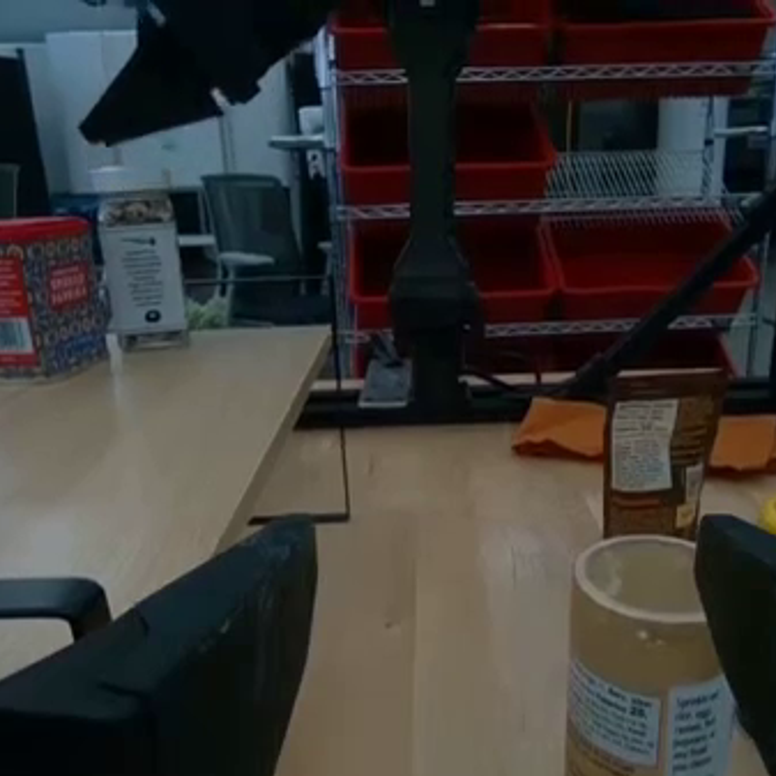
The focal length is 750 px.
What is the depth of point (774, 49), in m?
1.99
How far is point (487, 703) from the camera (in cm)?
36.2
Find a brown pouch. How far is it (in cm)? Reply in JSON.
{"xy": [664, 406], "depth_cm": 46.2}
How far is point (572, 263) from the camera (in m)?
2.20
